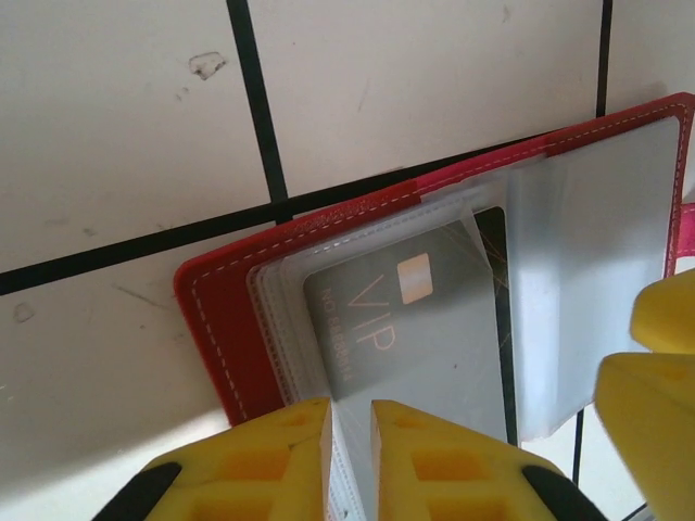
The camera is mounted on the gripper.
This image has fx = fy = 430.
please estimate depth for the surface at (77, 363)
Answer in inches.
~3.3 in
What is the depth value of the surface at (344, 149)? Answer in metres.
~0.095 m
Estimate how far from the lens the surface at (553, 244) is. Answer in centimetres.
~12.0 cm
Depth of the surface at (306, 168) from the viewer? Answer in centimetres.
~9.3 cm
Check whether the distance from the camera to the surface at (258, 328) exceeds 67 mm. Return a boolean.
true
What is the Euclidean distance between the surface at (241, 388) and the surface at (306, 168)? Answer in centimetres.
~4.9 cm
